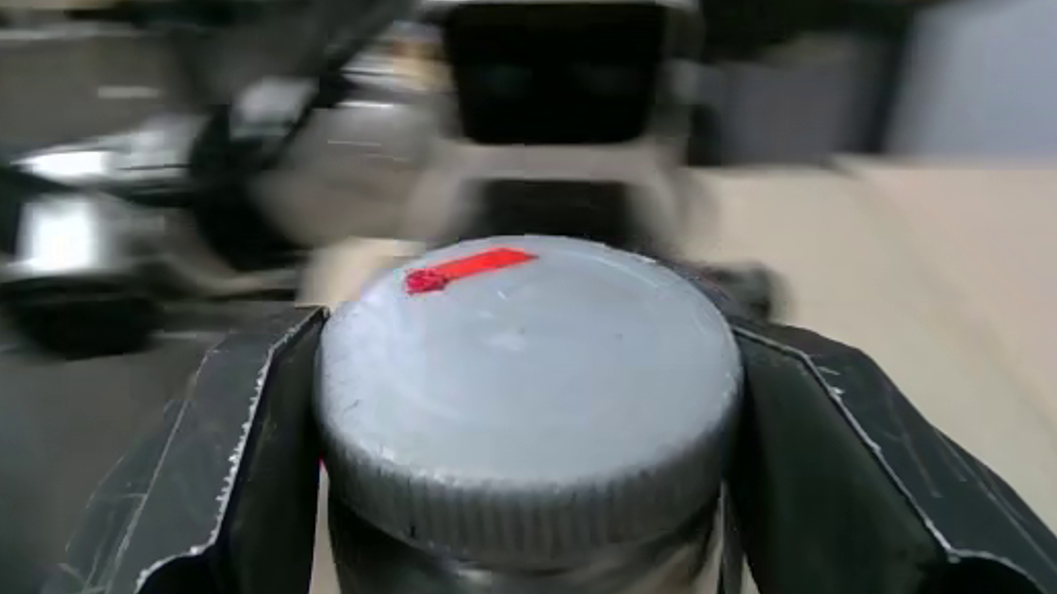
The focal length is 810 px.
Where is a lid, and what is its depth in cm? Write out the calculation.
Location: (529, 392)
Edge pixels: (318, 400), (736, 400)
Size in pixels = 736 − 318 = 418 px
True size ≈ 4.2 cm
Depth = focal length × true size ÷ size in pixels = 810 × 4.2 ÷ 418 = 8.1 cm
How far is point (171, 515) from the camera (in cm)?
6.1
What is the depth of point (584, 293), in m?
0.10
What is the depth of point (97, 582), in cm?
5.7
